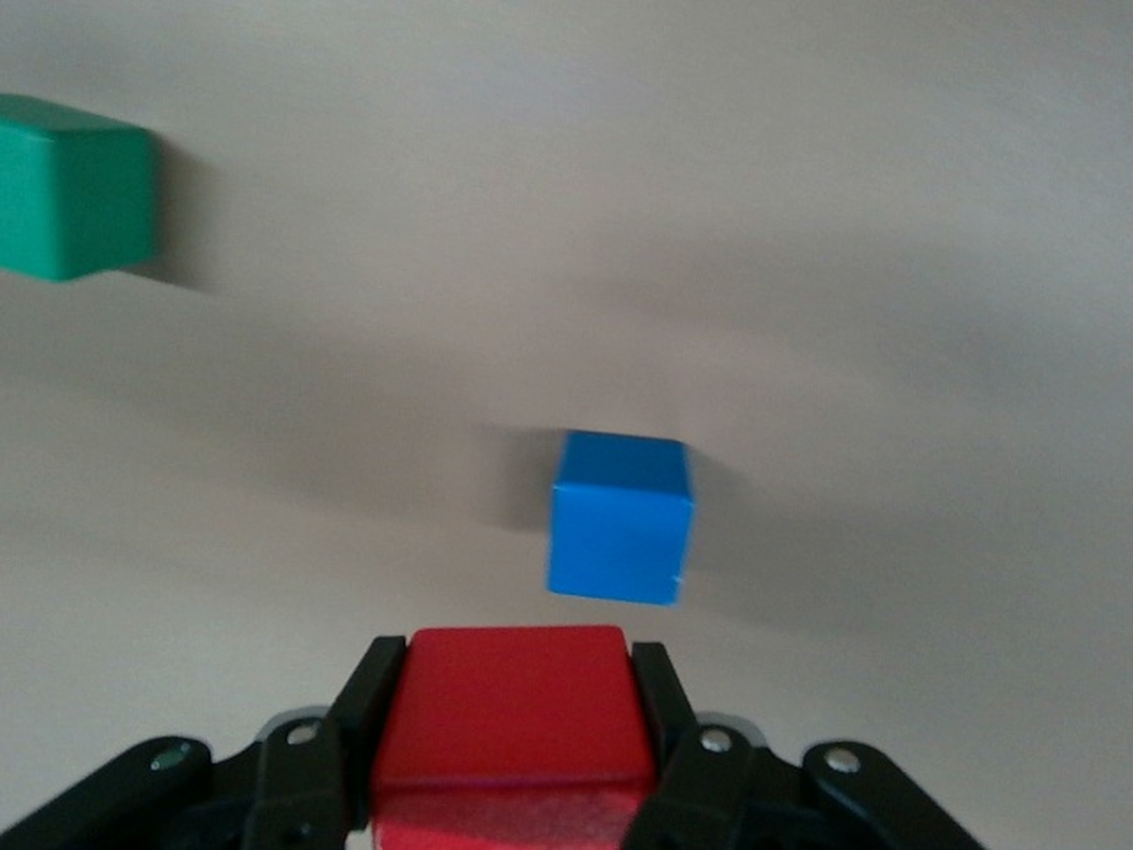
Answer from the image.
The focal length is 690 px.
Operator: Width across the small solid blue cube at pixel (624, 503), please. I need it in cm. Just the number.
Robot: 4.8
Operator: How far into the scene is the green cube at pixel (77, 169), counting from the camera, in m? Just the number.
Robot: 0.225
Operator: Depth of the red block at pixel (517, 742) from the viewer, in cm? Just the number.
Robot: 12.4
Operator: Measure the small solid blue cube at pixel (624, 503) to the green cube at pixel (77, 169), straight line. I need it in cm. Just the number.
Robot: 21.5
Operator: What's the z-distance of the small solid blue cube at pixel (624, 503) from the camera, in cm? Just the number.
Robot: 24.2
